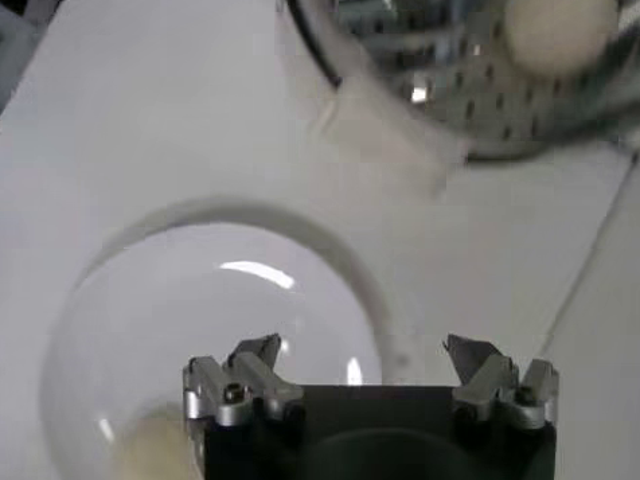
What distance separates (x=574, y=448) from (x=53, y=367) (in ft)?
1.60

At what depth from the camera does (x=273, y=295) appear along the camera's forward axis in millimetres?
449

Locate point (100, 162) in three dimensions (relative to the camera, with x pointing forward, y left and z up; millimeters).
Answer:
(431, 207, 74)

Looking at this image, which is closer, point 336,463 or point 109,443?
point 336,463

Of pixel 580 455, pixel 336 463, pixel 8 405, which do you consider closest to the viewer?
pixel 336 463

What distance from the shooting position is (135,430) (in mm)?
440

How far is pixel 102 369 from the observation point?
0.43 metres

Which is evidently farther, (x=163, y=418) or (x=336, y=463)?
(x=163, y=418)

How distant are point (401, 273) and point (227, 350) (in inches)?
7.73

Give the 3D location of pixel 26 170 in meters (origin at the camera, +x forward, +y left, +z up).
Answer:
(0.423, 0.270, 0.064)

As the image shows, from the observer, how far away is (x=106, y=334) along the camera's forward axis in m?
0.43

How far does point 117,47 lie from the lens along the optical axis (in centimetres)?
42.9

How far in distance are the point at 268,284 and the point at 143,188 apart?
151 millimetres

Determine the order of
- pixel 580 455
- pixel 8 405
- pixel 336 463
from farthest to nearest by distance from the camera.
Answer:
pixel 8 405
pixel 580 455
pixel 336 463

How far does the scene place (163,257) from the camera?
42.6cm

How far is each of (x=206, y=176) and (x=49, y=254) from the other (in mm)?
162

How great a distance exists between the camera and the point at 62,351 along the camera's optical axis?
1.381 feet

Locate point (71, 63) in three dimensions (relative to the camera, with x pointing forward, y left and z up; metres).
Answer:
(0.425, 0.230, 0.163)

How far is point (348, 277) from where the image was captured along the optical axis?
0.47 meters

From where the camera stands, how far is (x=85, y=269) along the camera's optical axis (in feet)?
1.42

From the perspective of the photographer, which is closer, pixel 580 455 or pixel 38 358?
pixel 580 455

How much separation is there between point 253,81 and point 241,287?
0.668 feet

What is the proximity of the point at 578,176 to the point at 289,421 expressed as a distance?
49.2 cm
